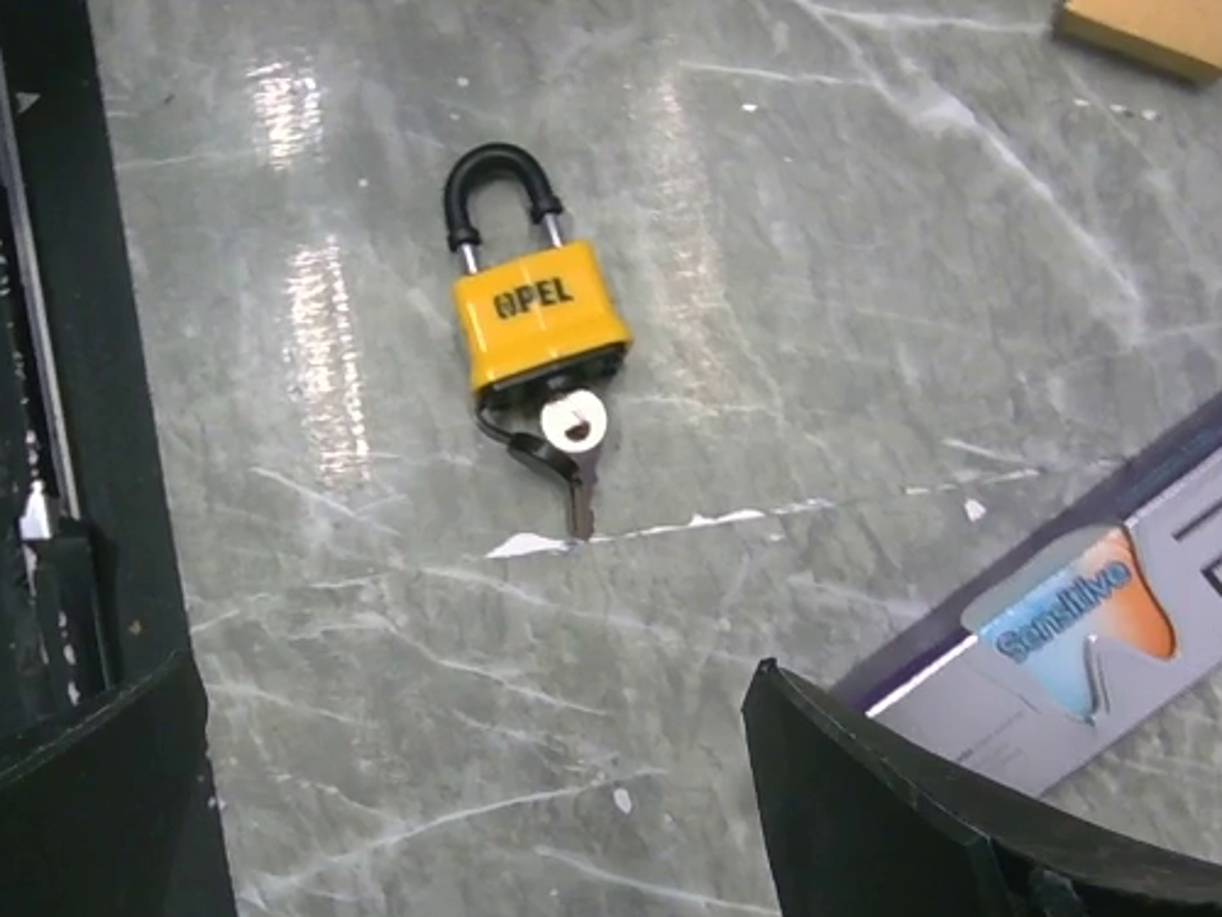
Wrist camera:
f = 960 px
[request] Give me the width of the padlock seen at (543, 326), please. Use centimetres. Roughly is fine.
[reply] 4 cm
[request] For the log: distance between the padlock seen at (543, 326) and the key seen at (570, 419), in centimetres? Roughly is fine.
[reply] 3 cm
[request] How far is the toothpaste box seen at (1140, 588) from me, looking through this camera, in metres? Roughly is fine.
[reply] 0.26 m
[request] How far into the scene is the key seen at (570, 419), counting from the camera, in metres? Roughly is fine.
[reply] 0.29 m
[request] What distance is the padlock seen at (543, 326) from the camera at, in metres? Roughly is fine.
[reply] 0.28 m
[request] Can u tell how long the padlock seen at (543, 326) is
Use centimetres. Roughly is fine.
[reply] 8 cm
